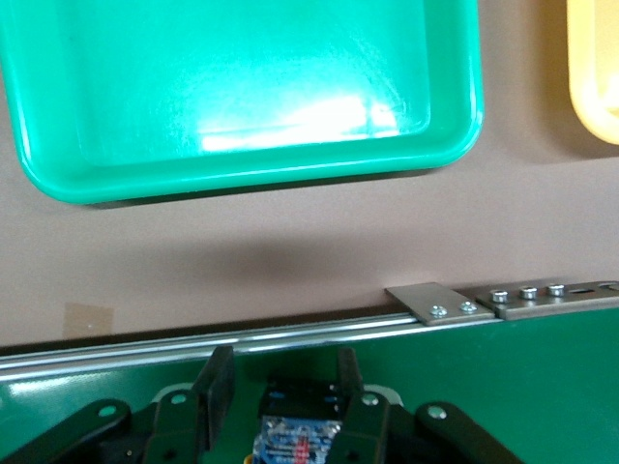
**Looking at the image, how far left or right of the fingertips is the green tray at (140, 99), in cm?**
About 9.0 cm left, I think.

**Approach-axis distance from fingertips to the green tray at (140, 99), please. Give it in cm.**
7.3 cm more.

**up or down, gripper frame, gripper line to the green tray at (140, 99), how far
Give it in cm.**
13.2 cm up relative to the gripper axis.

